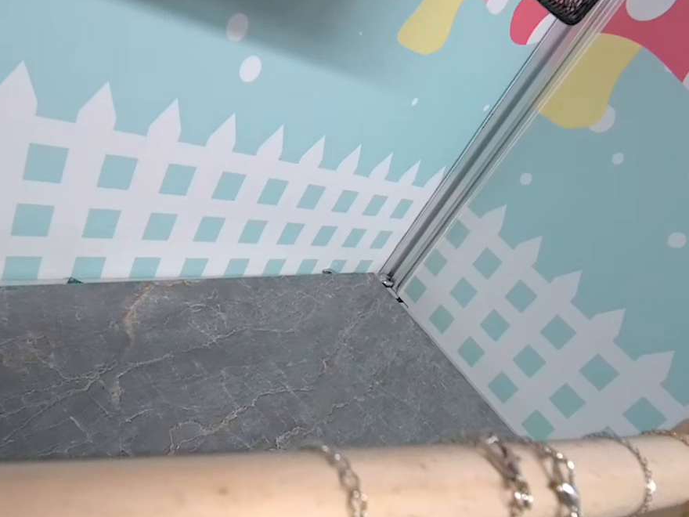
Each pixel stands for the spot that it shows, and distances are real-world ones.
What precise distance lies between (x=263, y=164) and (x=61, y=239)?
206mm

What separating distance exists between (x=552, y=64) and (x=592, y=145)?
10.2cm

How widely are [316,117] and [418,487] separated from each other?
482 millimetres

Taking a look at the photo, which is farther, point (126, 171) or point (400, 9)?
point (400, 9)

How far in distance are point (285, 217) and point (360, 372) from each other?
182 millimetres

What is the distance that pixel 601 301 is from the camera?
676 mm

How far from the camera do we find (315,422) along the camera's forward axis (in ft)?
1.522

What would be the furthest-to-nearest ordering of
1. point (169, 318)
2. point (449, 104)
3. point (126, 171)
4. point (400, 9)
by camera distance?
1. point (449, 104)
2. point (400, 9)
3. point (169, 318)
4. point (126, 171)

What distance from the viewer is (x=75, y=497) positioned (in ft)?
0.176

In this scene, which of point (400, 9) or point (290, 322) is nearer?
point (400, 9)

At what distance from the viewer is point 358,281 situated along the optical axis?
0.721 metres

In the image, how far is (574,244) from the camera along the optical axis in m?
0.695

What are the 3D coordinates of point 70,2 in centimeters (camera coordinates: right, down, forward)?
(-17.7, -15.4, 32.3)

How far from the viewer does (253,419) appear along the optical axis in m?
0.421

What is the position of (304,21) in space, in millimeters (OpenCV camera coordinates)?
(-38, -183, 455)

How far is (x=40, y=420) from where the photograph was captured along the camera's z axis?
1.012 ft

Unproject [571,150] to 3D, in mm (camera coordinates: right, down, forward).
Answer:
(258, -116, 701)

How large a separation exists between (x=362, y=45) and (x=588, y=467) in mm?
455

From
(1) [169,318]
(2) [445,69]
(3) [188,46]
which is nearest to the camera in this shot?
(3) [188,46]

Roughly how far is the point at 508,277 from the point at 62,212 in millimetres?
557

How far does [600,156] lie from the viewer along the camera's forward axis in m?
0.682

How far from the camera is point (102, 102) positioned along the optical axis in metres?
0.375

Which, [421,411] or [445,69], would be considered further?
[445,69]
